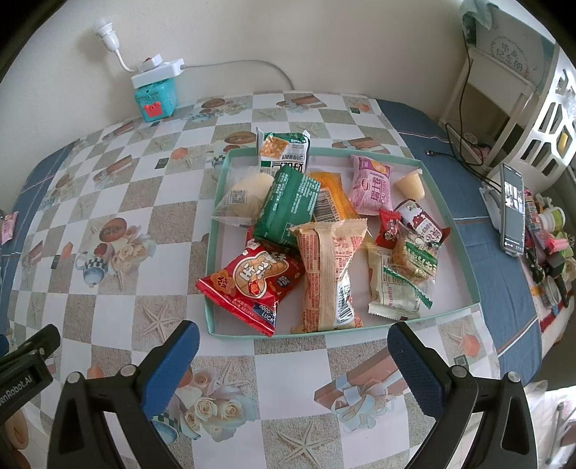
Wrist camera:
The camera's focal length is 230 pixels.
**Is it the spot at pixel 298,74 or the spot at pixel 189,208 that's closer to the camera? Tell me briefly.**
The spot at pixel 189,208 is nearer the lens.

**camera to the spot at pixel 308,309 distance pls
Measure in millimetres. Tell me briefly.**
Approximately 175mm.

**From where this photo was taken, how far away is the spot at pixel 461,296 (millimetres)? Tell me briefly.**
The camera is 215mm from the spot at pixel 461,296.

